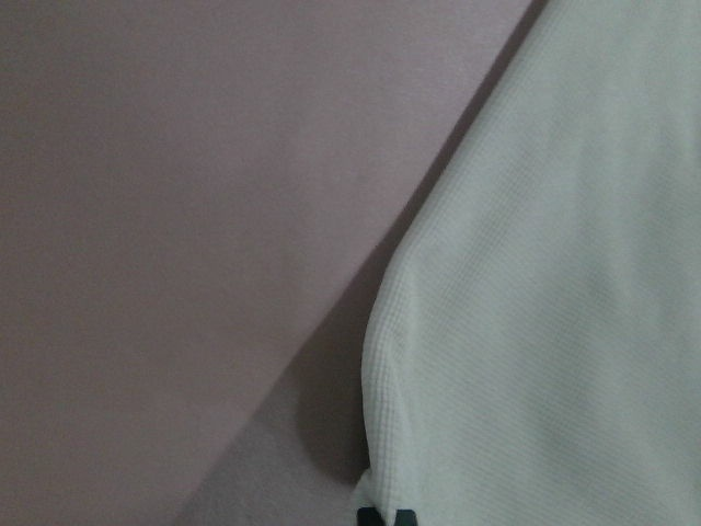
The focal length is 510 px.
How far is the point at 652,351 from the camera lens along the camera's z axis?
233 mm

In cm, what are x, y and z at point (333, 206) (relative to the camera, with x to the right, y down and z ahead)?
(-0.6, -2.0, 17.5)

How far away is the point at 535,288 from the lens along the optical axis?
208 millimetres

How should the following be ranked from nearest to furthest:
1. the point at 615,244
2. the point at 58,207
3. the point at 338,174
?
the point at 58,207 < the point at 338,174 < the point at 615,244

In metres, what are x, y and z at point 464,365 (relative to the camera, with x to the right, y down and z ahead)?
(0.044, 0.038, 0.197)

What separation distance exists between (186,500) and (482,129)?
0.168 metres

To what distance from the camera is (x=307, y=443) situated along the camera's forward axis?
183mm

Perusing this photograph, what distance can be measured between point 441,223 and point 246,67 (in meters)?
0.086

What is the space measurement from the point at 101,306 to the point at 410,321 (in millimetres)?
102

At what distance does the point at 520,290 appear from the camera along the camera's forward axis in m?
0.206

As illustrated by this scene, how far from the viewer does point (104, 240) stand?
14.9 centimetres

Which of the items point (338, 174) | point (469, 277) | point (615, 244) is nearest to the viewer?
point (338, 174)

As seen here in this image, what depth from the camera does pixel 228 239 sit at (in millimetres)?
163

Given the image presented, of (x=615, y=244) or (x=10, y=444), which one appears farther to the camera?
(x=615, y=244)

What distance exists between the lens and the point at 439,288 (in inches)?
7.56

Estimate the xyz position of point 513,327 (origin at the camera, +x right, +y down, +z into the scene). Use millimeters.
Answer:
(65, 25, 206)

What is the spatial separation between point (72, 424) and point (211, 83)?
0.363 feet

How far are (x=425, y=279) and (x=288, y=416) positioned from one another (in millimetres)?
70

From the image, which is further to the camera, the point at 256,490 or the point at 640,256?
the point at 640,256

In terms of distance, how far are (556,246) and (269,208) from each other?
120mm

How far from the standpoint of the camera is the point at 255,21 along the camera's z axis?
0.157 metres

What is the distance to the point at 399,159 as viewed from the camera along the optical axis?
18.3 centimetres

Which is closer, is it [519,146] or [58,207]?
[58,207]
